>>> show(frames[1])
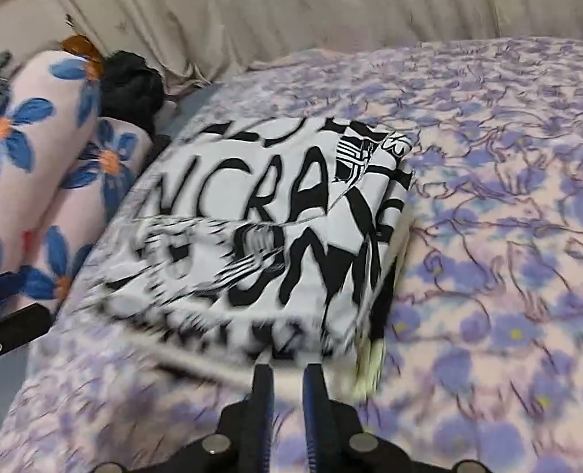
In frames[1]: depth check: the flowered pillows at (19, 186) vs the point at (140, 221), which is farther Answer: the flowered pillows at (19, 186)
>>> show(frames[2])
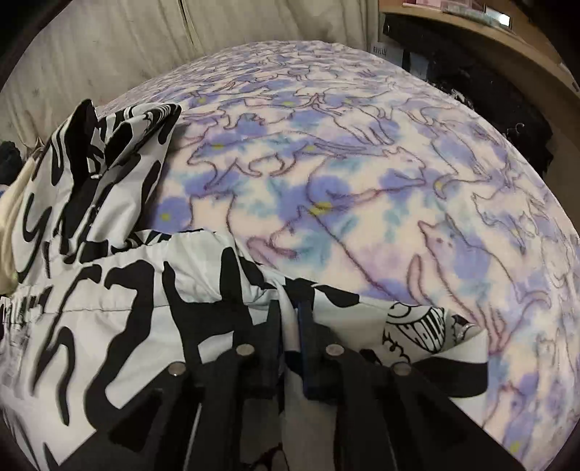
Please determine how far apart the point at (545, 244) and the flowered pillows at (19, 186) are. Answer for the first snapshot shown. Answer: 84.8 centimeters
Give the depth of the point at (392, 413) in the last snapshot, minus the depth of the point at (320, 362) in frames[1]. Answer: -21.5 centimeters
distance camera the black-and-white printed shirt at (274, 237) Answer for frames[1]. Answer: 31.3 centimeters
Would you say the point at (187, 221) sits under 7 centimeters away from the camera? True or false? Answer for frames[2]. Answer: false
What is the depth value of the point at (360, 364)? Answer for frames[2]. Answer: 6.6 centimeters
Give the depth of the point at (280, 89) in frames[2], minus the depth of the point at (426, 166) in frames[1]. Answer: -20.5 centimeters
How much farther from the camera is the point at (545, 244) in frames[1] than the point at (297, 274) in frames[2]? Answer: 20.1 centimeters
